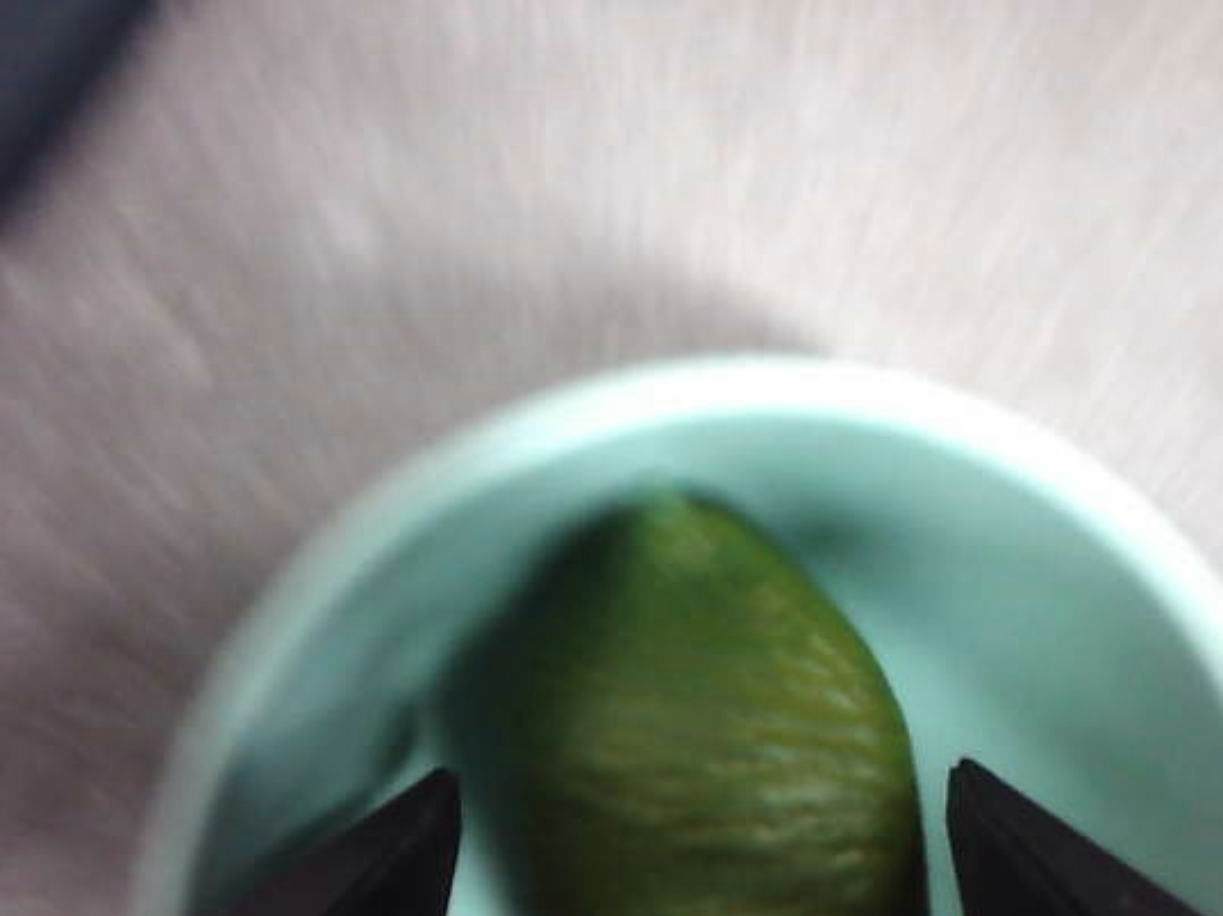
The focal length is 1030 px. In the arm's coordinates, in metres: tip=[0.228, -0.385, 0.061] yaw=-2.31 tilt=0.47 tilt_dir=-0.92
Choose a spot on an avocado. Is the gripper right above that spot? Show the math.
Avocado: pixel (714, 796)
Spot straight below the gripper: (716, 794)
Error right in the picture ≈ -0.002 m
Error up in the picture ≈ 0.002 m
Picture right, in the arm's axes = (cos(yaw), sin(yaw)) = (cos(-2.31), sin(-2.31)) = (-0.674, -0.739)
Picture up, in the arm's axes = (-sin(yaw), cos(yaw)) = (0.739, -0.674)
Move = error right × picture right + error up × picture up = -0.002 × (-0.674, -0.739) + 0.002 × (0.739, -0.674) = (0.003, 0.000) m
New position = tip + move = (0.228, -0.385) + (0.003, 0.000) = (0.231, -0.385) m
Distance to move = √(0.003² + 0.000²) = 0.003 m
Lined up (within 0.02 m)? 0.003 < 0.02, so yes
